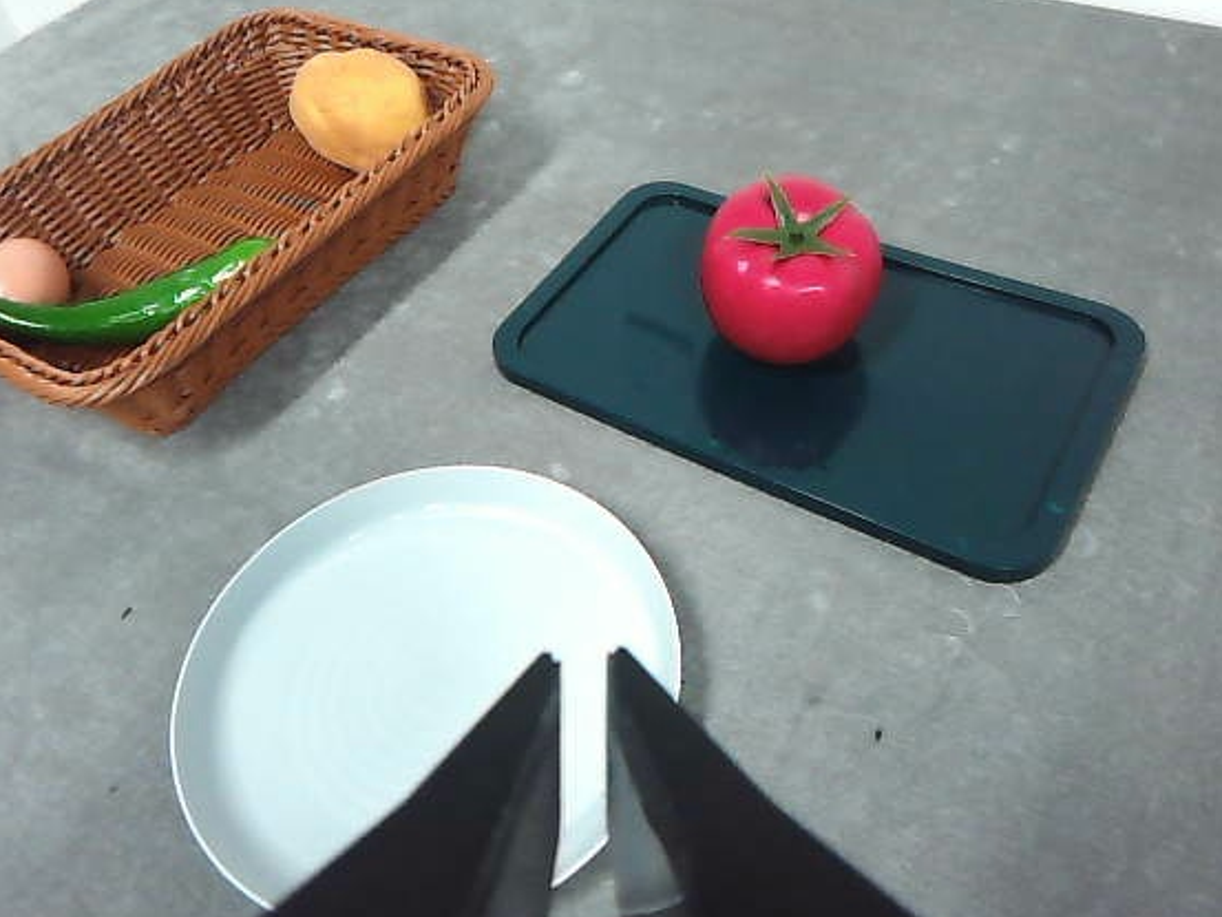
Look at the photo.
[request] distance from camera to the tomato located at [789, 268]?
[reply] 16.3 in.
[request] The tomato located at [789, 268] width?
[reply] 3.0 in.
